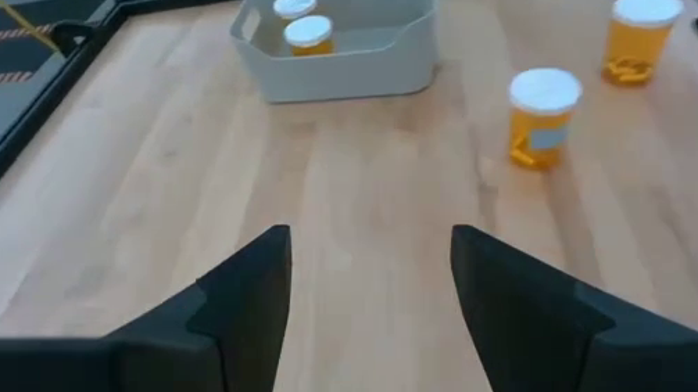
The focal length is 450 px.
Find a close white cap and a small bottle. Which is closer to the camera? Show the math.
Close white cap: at (648, 7), depth ≈ 34.7 cm
Small bottle: at (308, 31), depth ≈ 41.8 cm
Comparison: 34.7 < 41.8
Closer: close white cap
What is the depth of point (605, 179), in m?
0.326
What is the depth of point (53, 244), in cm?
39.6
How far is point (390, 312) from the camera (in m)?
0.292
